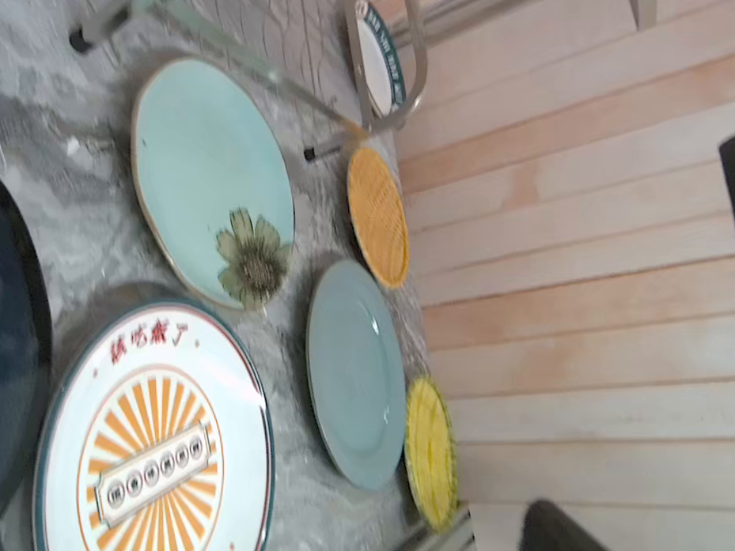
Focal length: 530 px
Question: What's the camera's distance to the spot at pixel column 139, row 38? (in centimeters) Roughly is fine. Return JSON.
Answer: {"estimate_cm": 37}

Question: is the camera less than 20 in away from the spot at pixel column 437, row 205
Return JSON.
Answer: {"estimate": false}

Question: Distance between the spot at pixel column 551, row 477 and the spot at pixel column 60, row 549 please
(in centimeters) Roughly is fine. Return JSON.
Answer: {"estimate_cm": 71}

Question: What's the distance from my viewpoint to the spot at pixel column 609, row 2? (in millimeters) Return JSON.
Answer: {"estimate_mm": 841}

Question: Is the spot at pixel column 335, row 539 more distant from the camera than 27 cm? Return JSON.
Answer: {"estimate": true}

